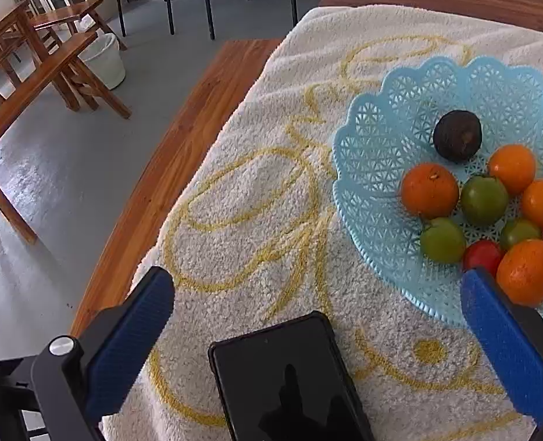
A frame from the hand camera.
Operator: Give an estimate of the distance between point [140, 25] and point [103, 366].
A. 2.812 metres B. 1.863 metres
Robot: A. 2.812 metres
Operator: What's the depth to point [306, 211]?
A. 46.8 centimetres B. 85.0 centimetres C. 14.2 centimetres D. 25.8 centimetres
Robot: D. 25.8 centimetres
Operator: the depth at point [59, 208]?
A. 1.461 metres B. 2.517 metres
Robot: A. 1.461 metres
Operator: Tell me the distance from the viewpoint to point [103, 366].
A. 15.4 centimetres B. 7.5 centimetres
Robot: B. 7.5 centimetres
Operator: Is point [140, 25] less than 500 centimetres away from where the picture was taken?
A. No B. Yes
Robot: B. Yes
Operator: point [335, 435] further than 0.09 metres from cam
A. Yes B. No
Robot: A. Yes
